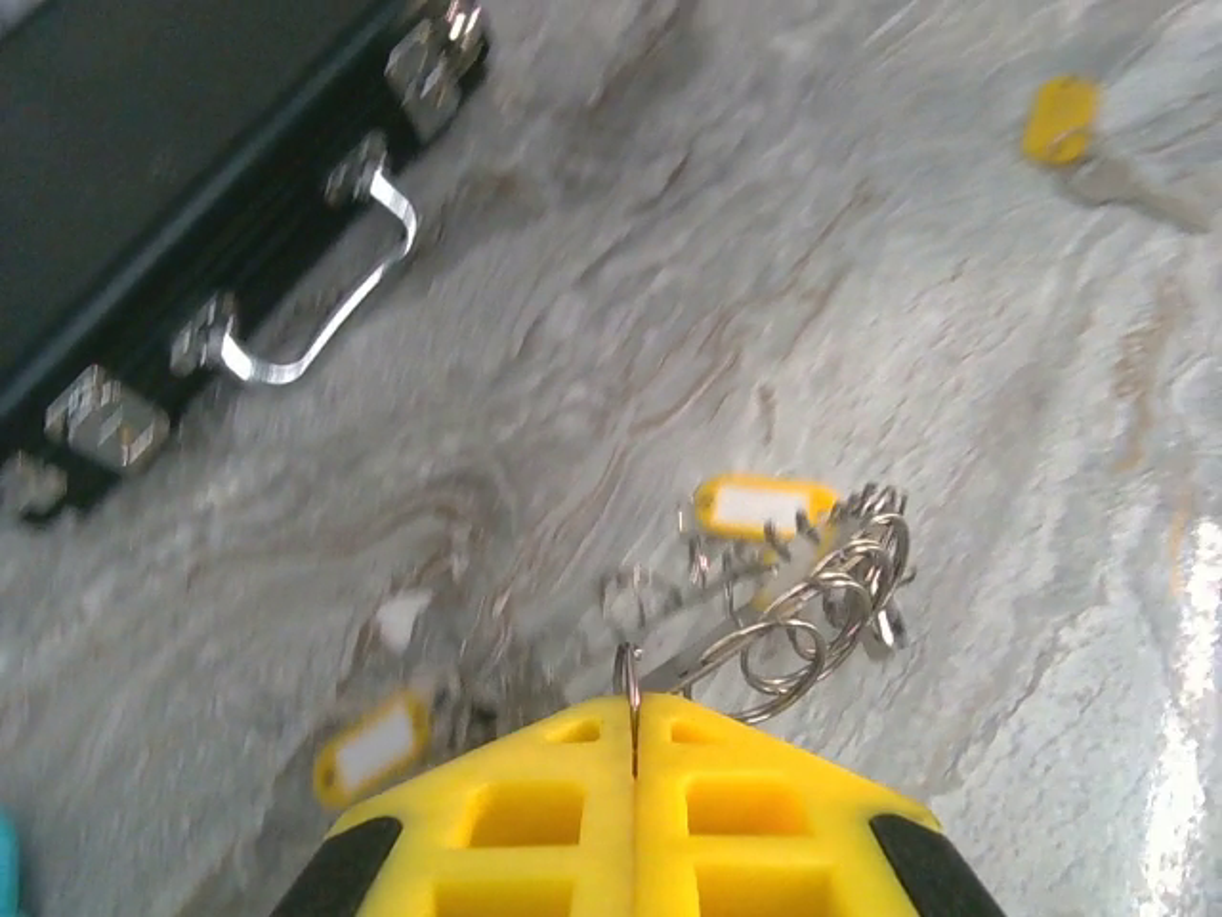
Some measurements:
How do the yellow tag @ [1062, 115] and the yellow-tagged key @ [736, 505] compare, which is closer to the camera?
the yellow-tagged key

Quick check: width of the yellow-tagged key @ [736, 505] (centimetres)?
2.3 centimetres

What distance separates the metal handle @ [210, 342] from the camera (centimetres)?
29.9 centimetres

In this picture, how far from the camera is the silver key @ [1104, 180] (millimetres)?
281 millimetres

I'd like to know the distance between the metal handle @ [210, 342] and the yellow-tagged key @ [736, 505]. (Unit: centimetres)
21.8 centimetres

